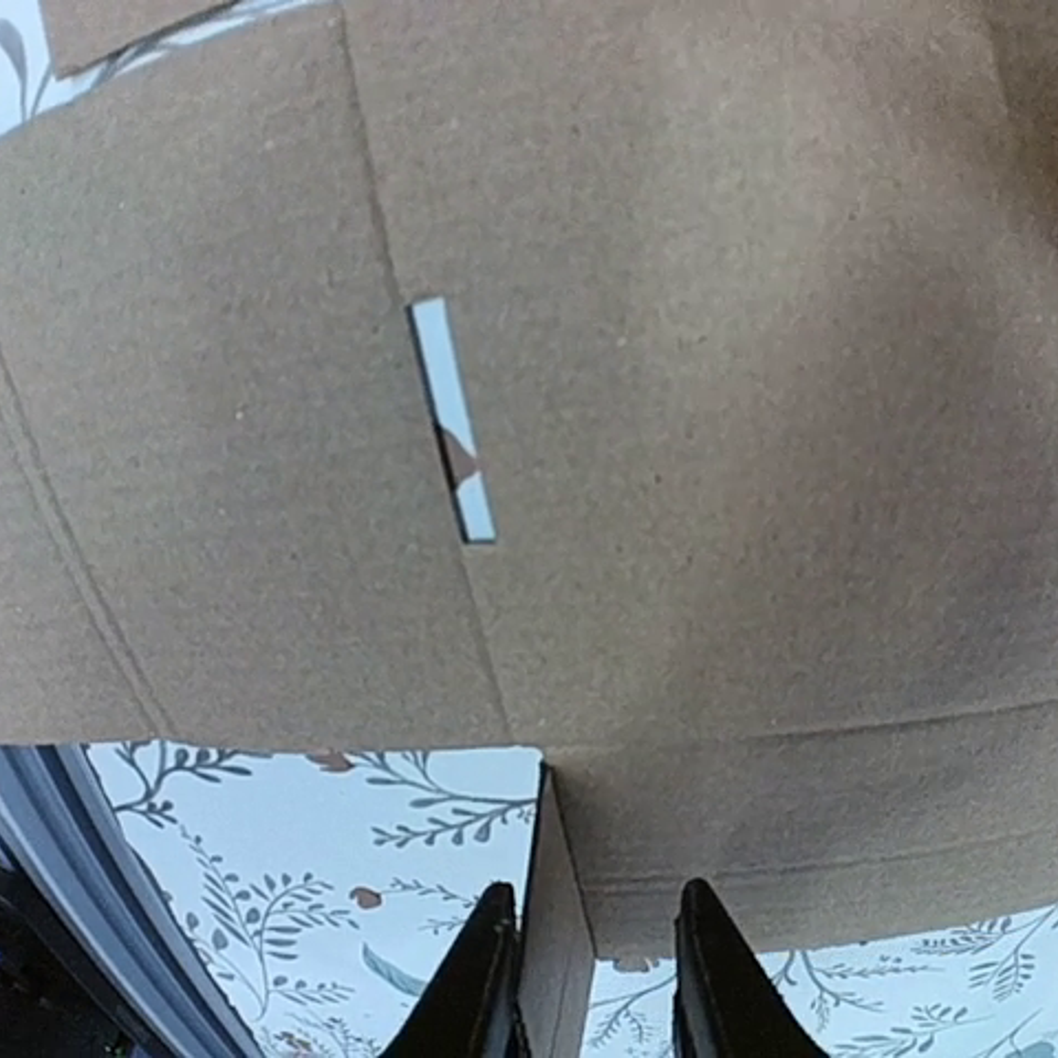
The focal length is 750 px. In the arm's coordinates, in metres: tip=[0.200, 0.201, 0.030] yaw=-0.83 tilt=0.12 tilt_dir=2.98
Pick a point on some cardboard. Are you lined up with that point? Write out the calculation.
Cardboard: pixel (880, 527)
Where the gripper would land: (608, 797)
Gap right in the image: about 0.033 m
Gap up in the image: about 0.049 m
Image right, in the arm's axes = (cos(yaw), sin(yaw)) = (cos(-0.83), sin(-0.83)) = (0.675, -0.738)
Image up, in the arm's axes = (-sin(yaw), cos(yaw)) = (0.738, 0.675)
Move = gap right * image right + gap up * image up = 0.033 * (0.675, -0.738) + 0.049 * (0.738, 0.675) = (0.058, 0.009) m
New position = tip + move = (0.200, 0.201) + (0.058, 0.009) = (0.258, 0.210) m
Length of the move = sqrt(0.058^2 + 0.009^2) = 0.059 m
Lined up (within 0.02 m)? 0.059 >= 0.02, so no
